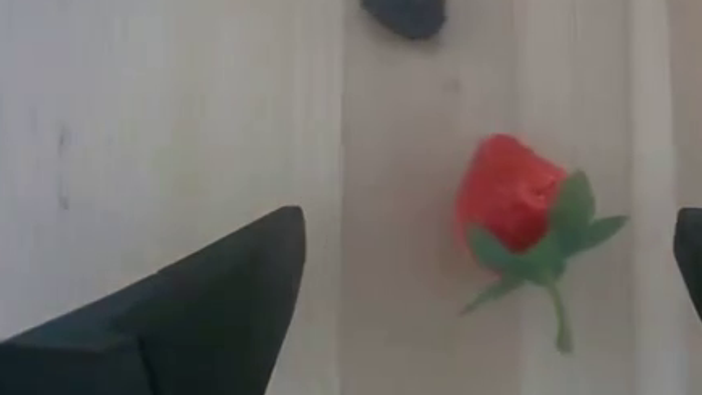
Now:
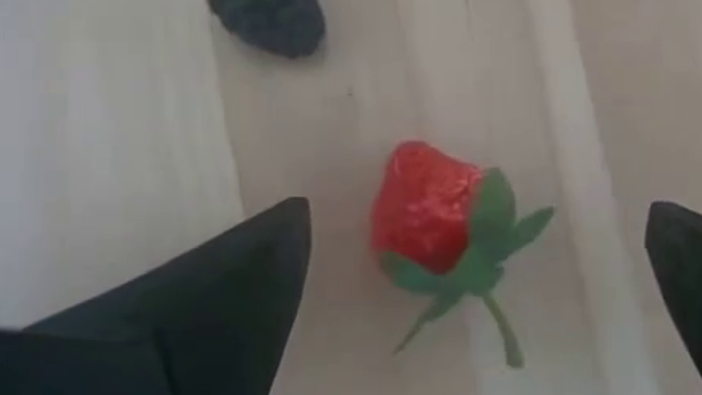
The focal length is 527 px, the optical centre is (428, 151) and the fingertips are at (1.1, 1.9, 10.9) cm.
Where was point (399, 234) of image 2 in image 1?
[485, 211]
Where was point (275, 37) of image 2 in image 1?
[402, 20]
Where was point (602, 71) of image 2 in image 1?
[688, 99]
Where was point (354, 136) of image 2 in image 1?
[454, 121]
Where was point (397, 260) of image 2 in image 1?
[480, 233]
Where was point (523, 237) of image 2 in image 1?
[593, 238]
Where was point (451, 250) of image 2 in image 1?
[531, 233]
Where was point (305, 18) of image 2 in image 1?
[432, 6]
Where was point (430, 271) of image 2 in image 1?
[507, 249]
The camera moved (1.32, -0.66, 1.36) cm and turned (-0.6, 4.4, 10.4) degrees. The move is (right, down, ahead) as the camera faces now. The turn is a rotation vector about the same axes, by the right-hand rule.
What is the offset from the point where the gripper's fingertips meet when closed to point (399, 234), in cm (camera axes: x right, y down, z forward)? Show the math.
Same point in image 1: (485, 211)
Lens distortion: small
Without the rotation = (485, 211) rotated by (0.6, -4.4, -10.4) degrees = (454, 198)
Shift in x = 454 - 399 = 55 px
Pixels from centre = 454 - 428 = 26 px
Depth = (focal length · move right - pixels from centre · move ahead) / shift = (527 · 1.32 - 26 · 1.36) / 55 = (695.64 - 35.36) / 55 = 660.28 / 55 = 12.0 cm
Right of the camera = (x - centre x) · depth / focal length = (399 - 428) · 12.0 / 527 = -0.7 cm
Down from the camera = (y - centre y) · depth / focal length = (234 - 151) · 12.0 / 527 = 1.9 cm
From the fingertips = (right, down, depth) - fingertips = (-0.7, 1.9, 12.0) - (1.1, 1.9, 10.9) = (-1.8, 0.0, 1.1) cm
Would closing now pinch that exact spot? maybe
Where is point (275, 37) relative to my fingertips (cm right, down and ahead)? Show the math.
Same point in image 1: (402, 20)
Lens distortion: small
Without the rotation = (402, 20) rotated by (0.6, -4.4, -10.4) degrees = (337, 24)
Shift in x = 337 - 275 = 62 px
Pixels from centre = 337 - 428 = -91 px
Depth = (focal length · move right - pixels from centre · move ahead) / shift = (527 · 1.32 - (-91) · 1.36) / 62 = (695.64 - (-123.76)) / 62 = 819.4 / 62 = 13.2 cm
Right of the camera = (x - centre x) · depth / focal length = (275 - 428) · 13.2 / 527 = -3.8 cm
Down from the camera = (y - centre y) · depth / focal length = (37 - 151) · 13.2 / 527 = -2.9 cm
From the fingertips = (right, down, depth) - fingertips = (-3.8, -2.9, 13.2) - (1.1, 1.9, 10.9) = (-4.9, -4.8, 2.3) cm
Would closing now pinch that exact spot? no
